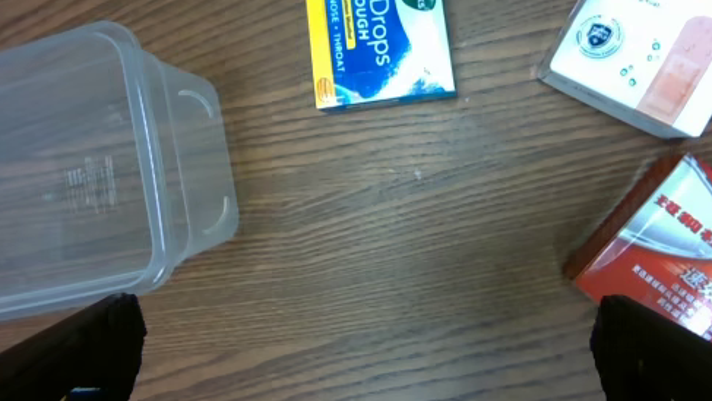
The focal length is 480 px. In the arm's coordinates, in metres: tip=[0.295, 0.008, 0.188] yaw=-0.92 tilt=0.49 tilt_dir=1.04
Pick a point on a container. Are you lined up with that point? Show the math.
Container: at (67, 192)
Where the gripper would land: (426, 212)
Error right in the image ≈ -0.260 m
Error up in the image ≈ 0.005 m
Image right, in the arm's axes = (cos(yaw), sin(yaw)) = (cos(-0.92), sin(-0.92)) = (0.606, -0.796)
Image up, in the arm's axes = (-sin(yaw), cos(yaw)) = (0.796, 0.606)
Move = error right · image right + error up · image up = -0.260 · (0.606, -0.796) + 0.005 · (0.796, 0.606) = (-0.154, 0.210) m
Goal = tip + move = (0.295, 0.008) + (-0.154, 0.210) = (0.141, 0.218) m
Distance to move = √((-0.154)² + 0.210²) = 0.260 m
Lined up (within 0.02 m)? 0.260 ≥ 0.02, so no
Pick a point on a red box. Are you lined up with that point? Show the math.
Red box: at (689, 250)
Where the gripper would land: (426, 212)
Error right in the image ≈ 0.130 m
Error up in the image ≈ -0.011 m
Image right, in the arm's axes = (cos(yaw), sin(yaw)) = (cos(-0.92), sin(-0.92)) = (0.606, -0.796)
Image up, in the arm's axes = (-sin(yaw), cos(yaw)) = (0.796, 0.606)
Move = error right · image right + error up · image up = 0.130 · (0.606, -0.796) + (-0.011) · (0.796, 0.606) = (0.070, -0.110) m
Goal = tip + move = (0.295, 0.008) + (0.070, -0.110) = (0.365, -0.102) m
Distance to move = √(0.070² + (-0.110)²) = 0.130 m
Lined up (within 0.02 m)? 0.130 ≥ 0.02, so no
